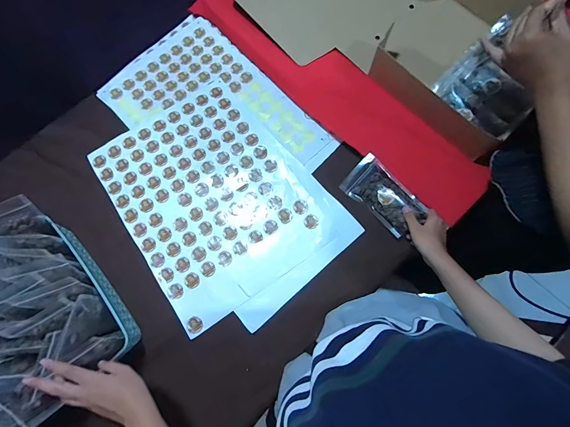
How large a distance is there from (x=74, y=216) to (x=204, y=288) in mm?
375

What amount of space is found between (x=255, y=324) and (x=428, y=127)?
543mm

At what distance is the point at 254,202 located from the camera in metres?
0.674

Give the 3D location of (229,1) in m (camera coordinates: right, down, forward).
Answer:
(-0.132, -0.503, 0.737)

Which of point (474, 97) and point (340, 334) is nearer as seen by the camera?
point (340, 334)

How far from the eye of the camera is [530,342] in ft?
1.335

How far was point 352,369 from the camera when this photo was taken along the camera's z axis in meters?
0.302

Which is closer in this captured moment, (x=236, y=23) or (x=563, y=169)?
(x=563, y=169)

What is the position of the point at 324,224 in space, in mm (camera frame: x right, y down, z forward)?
(84, 24, 660)

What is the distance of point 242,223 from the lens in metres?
0.664

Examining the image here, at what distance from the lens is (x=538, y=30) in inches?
16.12

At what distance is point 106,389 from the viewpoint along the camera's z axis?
1.424 ft

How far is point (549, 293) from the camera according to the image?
1.351 meters

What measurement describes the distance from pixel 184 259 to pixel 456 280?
50.8cm

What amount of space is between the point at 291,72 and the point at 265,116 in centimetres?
13.8

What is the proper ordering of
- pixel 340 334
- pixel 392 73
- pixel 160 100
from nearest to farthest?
1. pixel 340 334
2. pixel 392 73
3. pixel 160 100

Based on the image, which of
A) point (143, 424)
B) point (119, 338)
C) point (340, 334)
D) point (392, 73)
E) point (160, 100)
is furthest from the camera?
point (160, 100)

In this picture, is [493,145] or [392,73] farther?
[392,73]

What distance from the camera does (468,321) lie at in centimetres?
47.7

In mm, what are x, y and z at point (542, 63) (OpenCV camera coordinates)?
(344, -201, 416)

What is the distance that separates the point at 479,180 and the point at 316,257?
35.9 cm

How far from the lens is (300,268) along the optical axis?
64.9cm

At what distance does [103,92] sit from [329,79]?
0.541 meters
